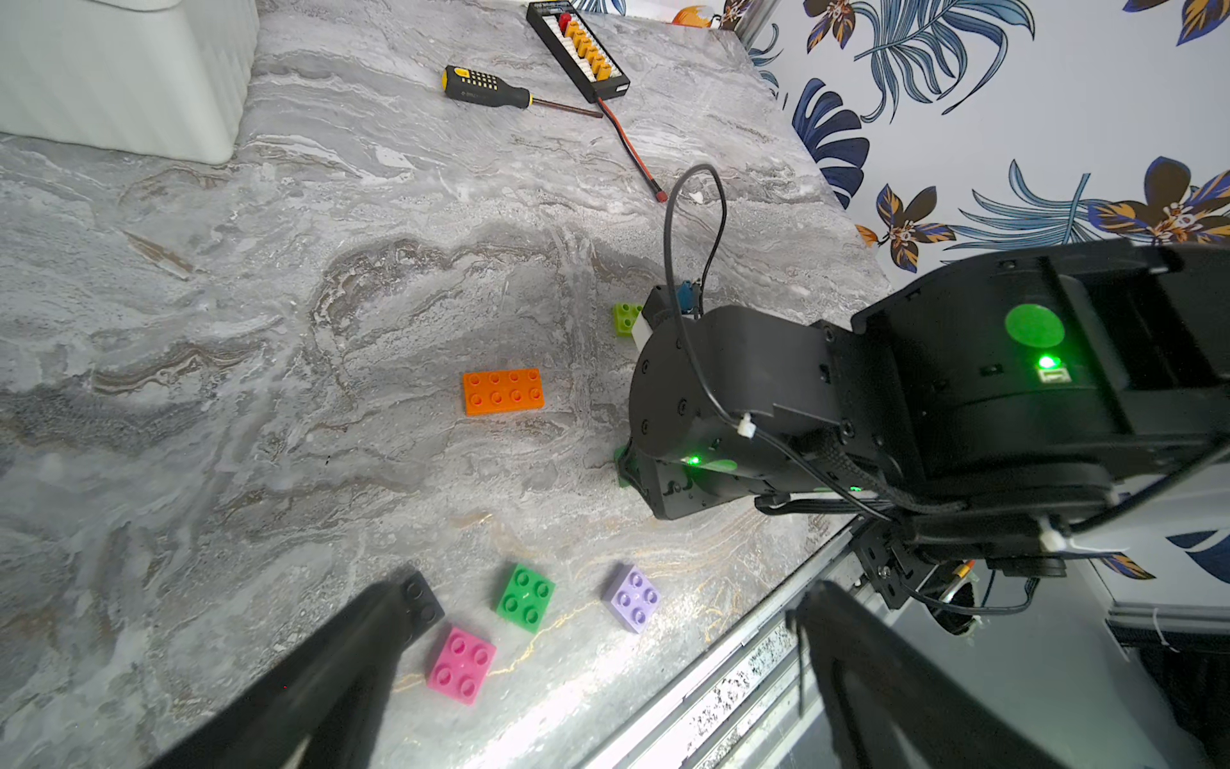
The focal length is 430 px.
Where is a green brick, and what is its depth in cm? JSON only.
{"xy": [527, 594], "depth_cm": 29.9}
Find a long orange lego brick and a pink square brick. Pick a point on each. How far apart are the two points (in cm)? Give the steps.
Long orange lego brick: pixel (497, 391), depth ≈ 35.1 cm
Pink square brick: pixel (459, 671), depth ≈ 26.9 cm
Offset across the image ≈ 16.0 cm
Depth offset = 35.1 - 26.9 = 8.2 cm
Distance = √(offset across the image² + depth offset²) = √(16.0² + 8.2²) = 18.0 cm
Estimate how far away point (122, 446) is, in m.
0.259
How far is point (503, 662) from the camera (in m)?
0.296
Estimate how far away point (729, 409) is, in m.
0.155
